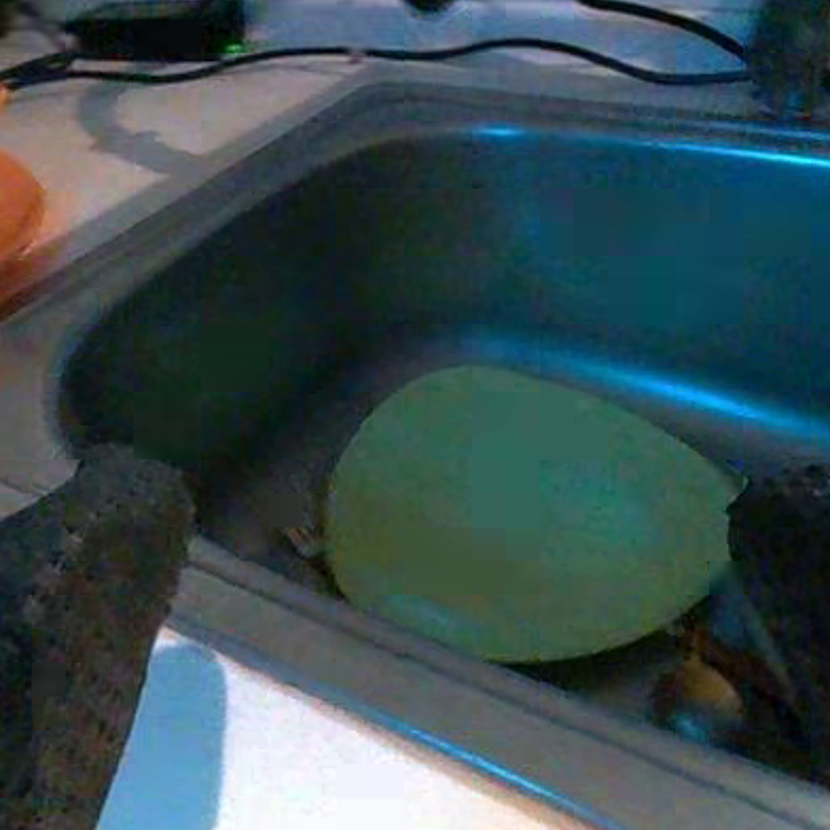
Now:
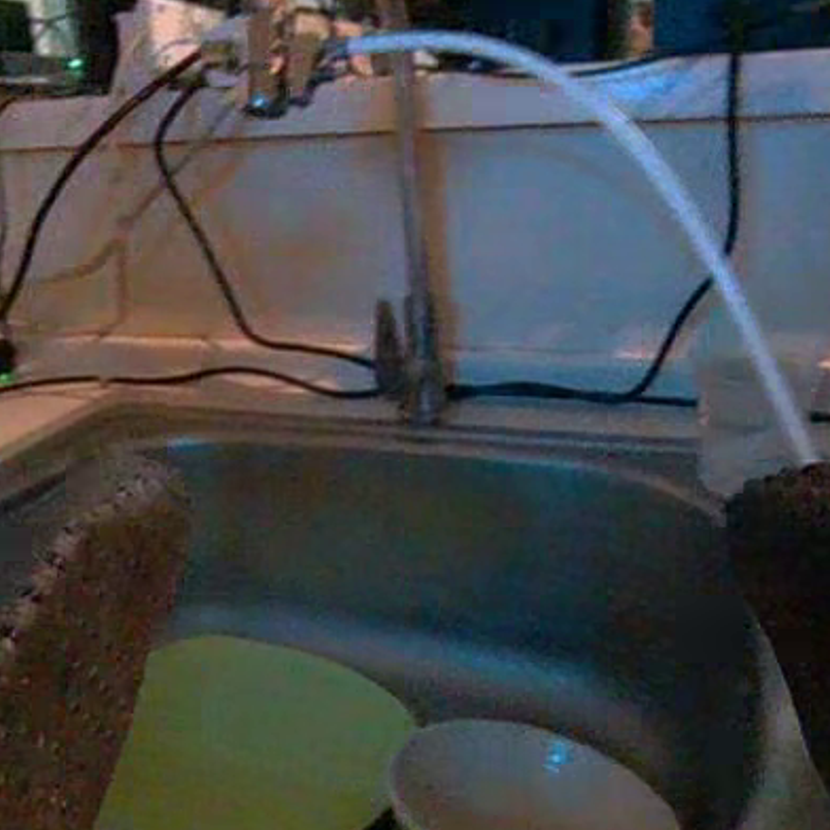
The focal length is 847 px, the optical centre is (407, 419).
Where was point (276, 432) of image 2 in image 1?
[589, 126]
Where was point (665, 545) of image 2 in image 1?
out of view
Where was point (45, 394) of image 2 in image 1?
[288, 69]
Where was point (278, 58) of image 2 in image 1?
out of view
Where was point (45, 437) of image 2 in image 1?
[301, 120]
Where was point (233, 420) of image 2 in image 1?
[529, 108]
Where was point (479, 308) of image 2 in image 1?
out of view
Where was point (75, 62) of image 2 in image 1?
out of view
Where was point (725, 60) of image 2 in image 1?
out of view
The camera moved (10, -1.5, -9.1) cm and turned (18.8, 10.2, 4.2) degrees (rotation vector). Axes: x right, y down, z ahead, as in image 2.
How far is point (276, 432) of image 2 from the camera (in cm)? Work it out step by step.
Match in image 1: (589, 126)
Lens distortion: small
With the camera's turn undone = (589, 126) rotated by (-18.8, -10.2, -4.2) degrees = (418, 412)
Shift in x = 418 − 276 = 142 px
Pixels from centre = 418 − 407 = 11 px
Depth = (focal length × move right − pixels from centre × move ahead) / shift = (847 × 10 − 11 × (-9.1)) / 142 = (8470 − (-100.1)) / 142 = 8570.1 / 142 = 60.4 cm
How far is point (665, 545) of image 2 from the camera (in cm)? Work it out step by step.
Match in image 1: out of view, so can't triangulate
Depth ≈ 48.0 cm
